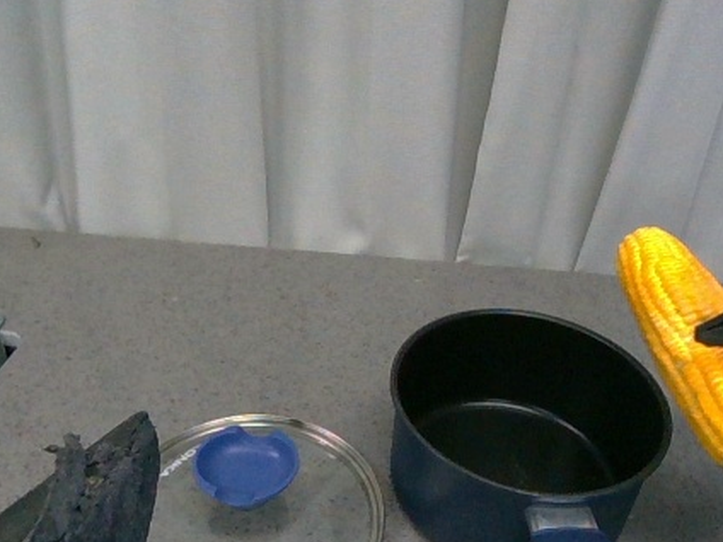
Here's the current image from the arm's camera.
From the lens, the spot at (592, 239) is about 69.0 centimeters away.
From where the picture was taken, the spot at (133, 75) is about 64.1 centimeters away.
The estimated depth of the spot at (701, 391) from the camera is 28.5 centimeters.
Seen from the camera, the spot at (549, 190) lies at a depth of 67.5 centimeters.
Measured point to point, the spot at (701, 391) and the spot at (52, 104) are 63.2 centimeters apart.
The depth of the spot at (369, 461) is 46.8 centimeters.
